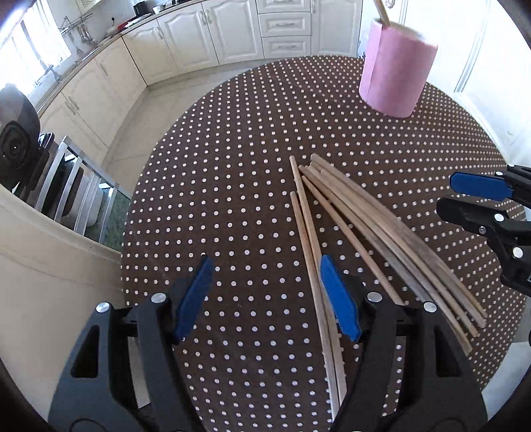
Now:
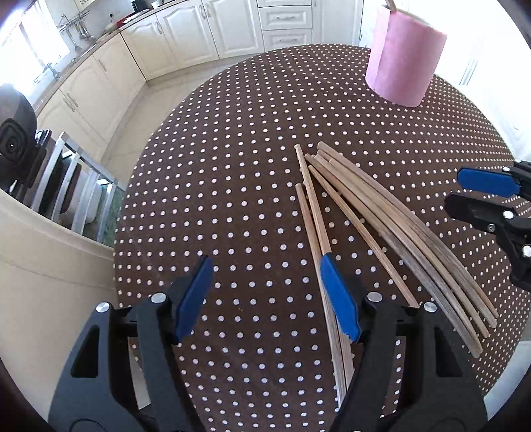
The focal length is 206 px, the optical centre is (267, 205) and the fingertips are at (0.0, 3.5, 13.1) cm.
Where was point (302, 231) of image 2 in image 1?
[295, 235]
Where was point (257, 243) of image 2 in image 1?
[255, 246]
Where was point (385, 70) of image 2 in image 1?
[377, 83]
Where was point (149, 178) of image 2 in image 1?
[155, 186]
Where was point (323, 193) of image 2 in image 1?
[314, 201]
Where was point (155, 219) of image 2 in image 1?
[161, 223]
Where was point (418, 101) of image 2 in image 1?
[409, 111]
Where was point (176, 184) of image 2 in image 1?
[180, 191]
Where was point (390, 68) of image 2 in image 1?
[382, 81]
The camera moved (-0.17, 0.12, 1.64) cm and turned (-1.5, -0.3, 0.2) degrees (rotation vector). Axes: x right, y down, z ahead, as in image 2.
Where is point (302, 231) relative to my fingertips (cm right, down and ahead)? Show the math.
Same point in image 1: (295, 235)
Lens distortion: small
Without the rotation = (295, 235) rotated by (1.5, 0.3, -0.2) degrees = (296, 229)
Shift in x = 296 - 302 = -6 px, too small to triangulate
Depth: about 13.9 cm
Right of the camera = (x - centre x) * depth / focal length = (302 - 267) * 13.9 / 206 = 2.4 cm
Down from the camera = (y - centre y) * depth / focal length = (231 - 205) * 13.9 / 206 = 1.8 cm
From the fingertips = (right, down, depth) - fingertips = (2.4, 1.8, 13.9) - (0.0, 3.5, 13.1) = (2.4, -1.7, 0.8) cm
If I closed now, would that point be between the fingertips? maybe
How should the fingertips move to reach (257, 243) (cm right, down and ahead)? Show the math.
Same point in image 1: (255, 246)
Lens distortion: small
Without the rotation = (255, 246) rotated by (1.5, 0.3, -0.2) degrees = (256, 240)
Shift in y = 240 - 243 = -3 px, too small to triangulate
Depth: about 13.9 cm
Right of the camera = (x - centre x) * depth / focal length = (257 - 267) * 13.9 / 206 = -0.7 cm
Down from the camera = (y - centre y) * depth / focal length = (243 - 205) * 13.9 / 206 = 2.6 cm
From the fingertips = (right, down, depth) - fingertips = (-0.7, 2.6, 13.9) - (0.0, 3.5, 13.1) = (-0.7, -0.9, 0.8) cm
If I closed now, would that point be between the fingertips? maybe
